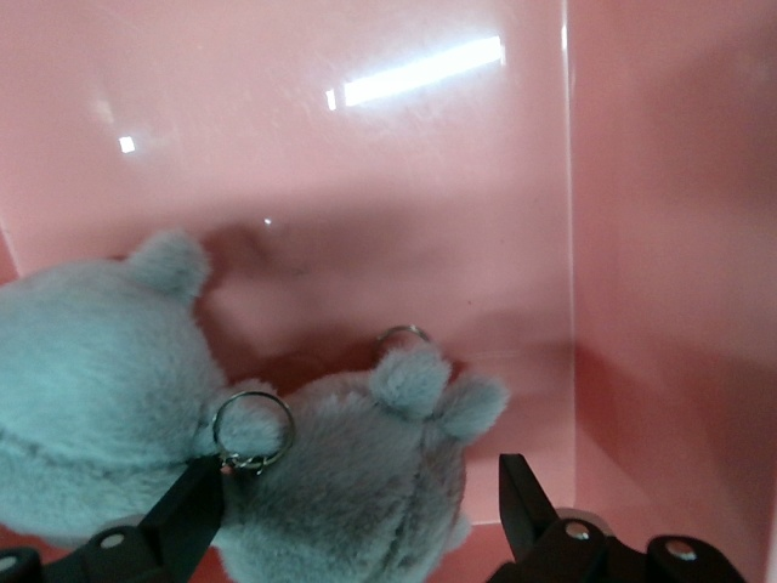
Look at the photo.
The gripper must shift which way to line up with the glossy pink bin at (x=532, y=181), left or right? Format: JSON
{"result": "right"}

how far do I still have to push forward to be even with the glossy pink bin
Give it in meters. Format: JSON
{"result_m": 0.017}

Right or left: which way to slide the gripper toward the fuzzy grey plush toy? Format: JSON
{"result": "left"}

